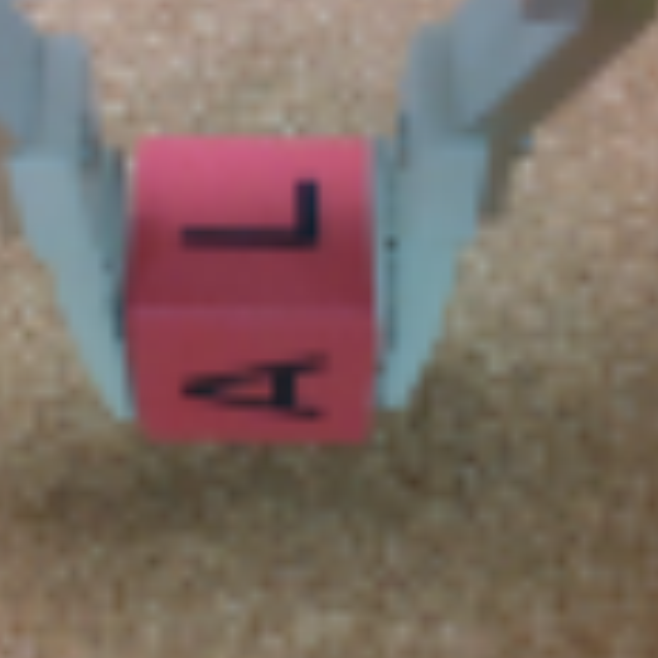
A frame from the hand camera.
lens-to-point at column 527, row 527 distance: 20.2 centimetres
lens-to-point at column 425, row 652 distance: 18.7 centimetres
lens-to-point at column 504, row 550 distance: 19.9 centimetres
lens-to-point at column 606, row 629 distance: 18.9 centimetres
